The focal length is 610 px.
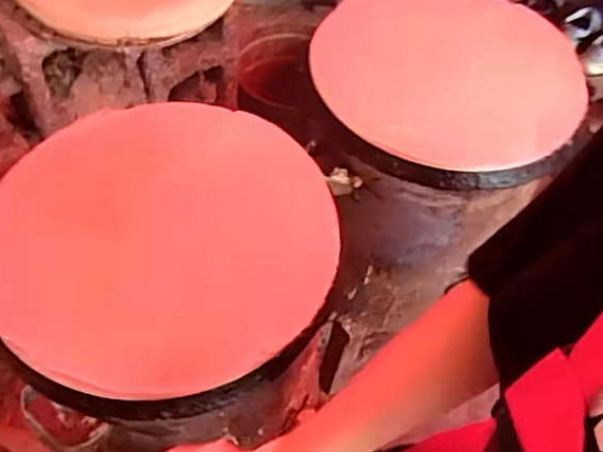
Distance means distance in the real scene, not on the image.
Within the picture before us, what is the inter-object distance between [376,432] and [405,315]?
693 millimetres

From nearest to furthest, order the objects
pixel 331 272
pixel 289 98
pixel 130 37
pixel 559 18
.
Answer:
pixel 331 272 → pixel 130 37 → pixel 289 98 → pixel 559 18

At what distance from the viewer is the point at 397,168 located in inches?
31.14

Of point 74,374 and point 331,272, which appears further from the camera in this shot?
point 331,272

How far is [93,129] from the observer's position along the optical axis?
752mm

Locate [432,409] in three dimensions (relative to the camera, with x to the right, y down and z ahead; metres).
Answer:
(0.097, 0.136, 0.456)

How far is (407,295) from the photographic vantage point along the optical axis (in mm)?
1085

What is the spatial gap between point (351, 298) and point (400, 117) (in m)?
0.42

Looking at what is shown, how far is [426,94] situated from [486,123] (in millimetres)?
93

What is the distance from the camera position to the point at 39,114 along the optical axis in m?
1.02

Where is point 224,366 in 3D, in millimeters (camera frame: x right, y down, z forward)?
(-75, 135, 593)

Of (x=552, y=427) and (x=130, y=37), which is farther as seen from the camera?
(x=130, y=37)

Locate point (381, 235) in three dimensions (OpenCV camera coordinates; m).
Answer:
(0.121, 0.014, 0.934)

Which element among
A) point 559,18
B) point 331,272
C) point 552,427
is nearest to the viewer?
point 552,427

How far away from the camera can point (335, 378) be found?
4.503ft

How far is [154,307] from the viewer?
2.122ft

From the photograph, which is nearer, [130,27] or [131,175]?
[131,175]

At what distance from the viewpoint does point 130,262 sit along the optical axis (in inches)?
26.76

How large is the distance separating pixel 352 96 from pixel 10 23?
52.9 cm

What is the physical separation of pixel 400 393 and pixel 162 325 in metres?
0.28

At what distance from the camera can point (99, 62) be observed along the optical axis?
1049 millimetres

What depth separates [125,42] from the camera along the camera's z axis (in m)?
0.89

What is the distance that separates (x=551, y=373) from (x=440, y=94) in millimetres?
615
